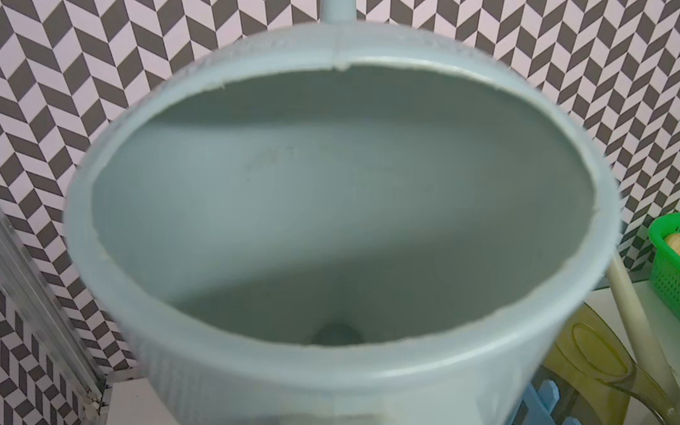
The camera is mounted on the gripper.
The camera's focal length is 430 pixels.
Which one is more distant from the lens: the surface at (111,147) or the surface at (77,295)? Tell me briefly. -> The surface at (77,295) is more distant.
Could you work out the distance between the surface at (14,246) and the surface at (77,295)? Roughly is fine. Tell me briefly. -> It comes to 104mm.
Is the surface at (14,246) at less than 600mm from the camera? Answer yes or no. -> Yes
